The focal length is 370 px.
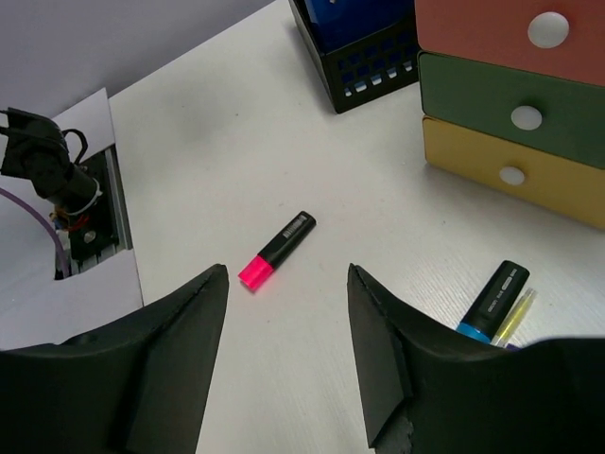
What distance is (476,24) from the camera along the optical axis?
24.8 cm

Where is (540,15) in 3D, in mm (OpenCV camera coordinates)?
(140, -128, 216)

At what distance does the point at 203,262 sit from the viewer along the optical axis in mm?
448

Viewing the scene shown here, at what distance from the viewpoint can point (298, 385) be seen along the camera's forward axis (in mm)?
343

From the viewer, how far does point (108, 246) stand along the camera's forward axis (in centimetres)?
50.9

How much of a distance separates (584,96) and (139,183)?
539 mm

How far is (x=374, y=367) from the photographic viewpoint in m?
0.096

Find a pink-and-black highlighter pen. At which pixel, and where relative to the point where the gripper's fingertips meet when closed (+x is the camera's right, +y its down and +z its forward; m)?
(276, 250), offset (-0.022, 0.003, 0.256)

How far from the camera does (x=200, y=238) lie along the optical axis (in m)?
0.468

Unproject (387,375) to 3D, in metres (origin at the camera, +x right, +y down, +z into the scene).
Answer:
(0.019, 0.032, 0.083)

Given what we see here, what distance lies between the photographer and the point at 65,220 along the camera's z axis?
0.540 meters

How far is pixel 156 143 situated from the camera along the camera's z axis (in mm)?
598

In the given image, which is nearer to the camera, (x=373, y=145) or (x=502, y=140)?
(x=502, y=140)

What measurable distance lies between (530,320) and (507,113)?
173 millimetres

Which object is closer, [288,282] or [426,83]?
[426,83]

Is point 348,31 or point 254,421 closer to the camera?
point 254,421

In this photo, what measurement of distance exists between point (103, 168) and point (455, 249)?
1.784ft

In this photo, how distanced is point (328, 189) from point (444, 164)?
133 millimetres
